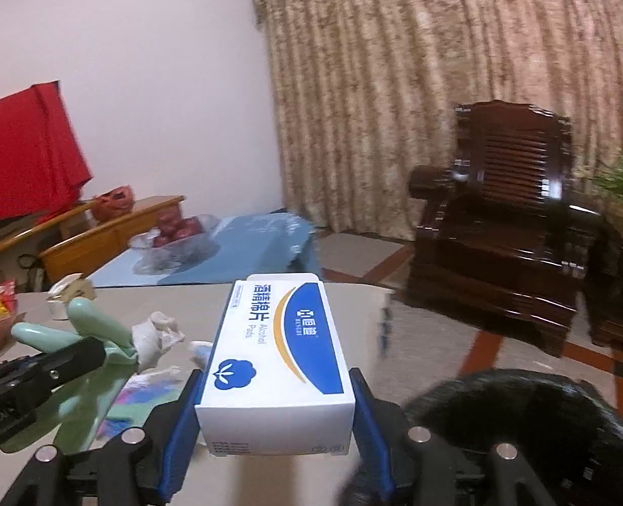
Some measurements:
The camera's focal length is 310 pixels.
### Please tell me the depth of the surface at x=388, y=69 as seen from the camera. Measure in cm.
roughly 186.0 centimeters

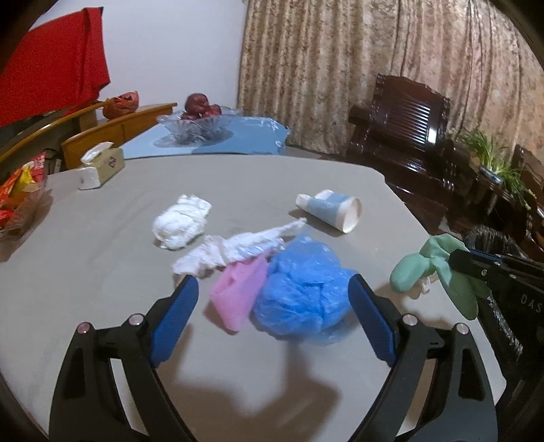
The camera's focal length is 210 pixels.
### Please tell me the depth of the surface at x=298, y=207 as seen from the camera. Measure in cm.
roughly 32.2 centimeters

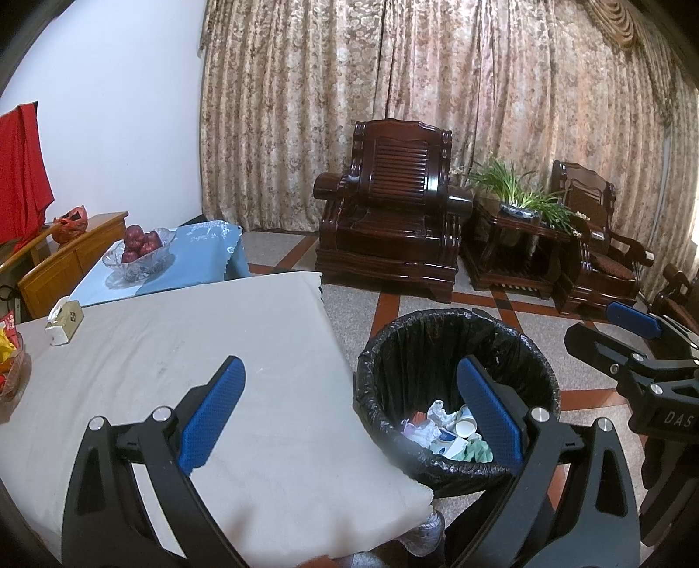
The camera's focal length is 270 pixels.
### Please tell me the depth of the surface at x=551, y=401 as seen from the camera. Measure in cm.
roughly 31.2 centimeters

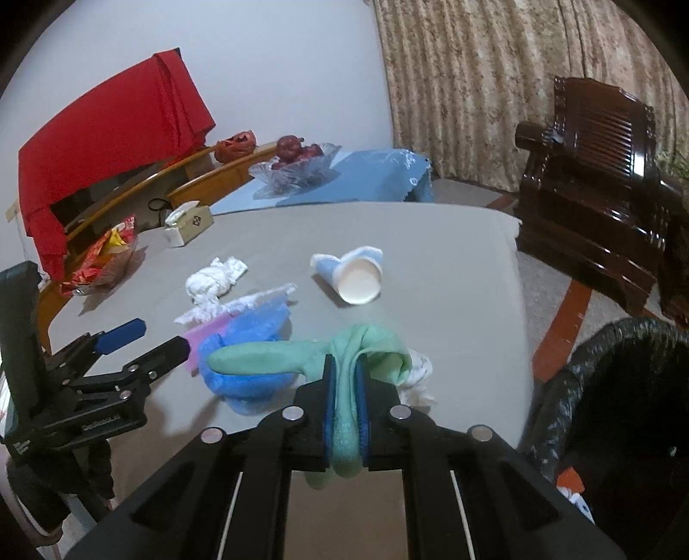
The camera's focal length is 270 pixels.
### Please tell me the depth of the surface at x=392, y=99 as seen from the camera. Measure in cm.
roughly 196.8 centimeters

